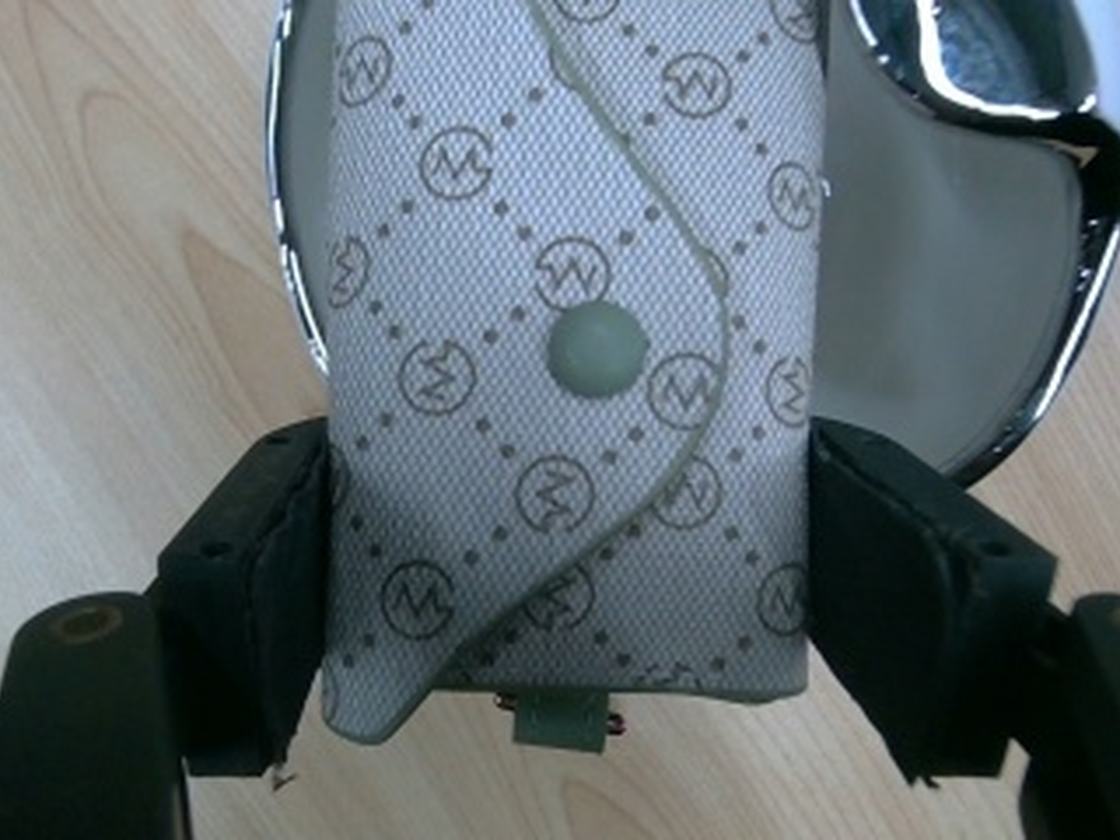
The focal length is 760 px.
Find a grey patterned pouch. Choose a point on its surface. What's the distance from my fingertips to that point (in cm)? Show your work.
Where the fingertips would meet: pixel (563, 463), depth ≈ 11.2 cm
Grey patterned pouch: pixel (568, 351), depth ≈ 8.2 cm
Forward = object depth - fingertip depth = 8.2 - 11.2 = -3.0 cm
Right of the fingertips ≈ -0.2 cm
Down from the fingertips ≈ -1.4 cm
Distance = √(forward² + right² + down²) = √((-3.0)² + (-0.2)² + (-1.4)²) = 3.3 cm
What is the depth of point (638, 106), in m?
0.082
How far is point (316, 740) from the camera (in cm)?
21.0
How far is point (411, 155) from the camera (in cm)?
8.4
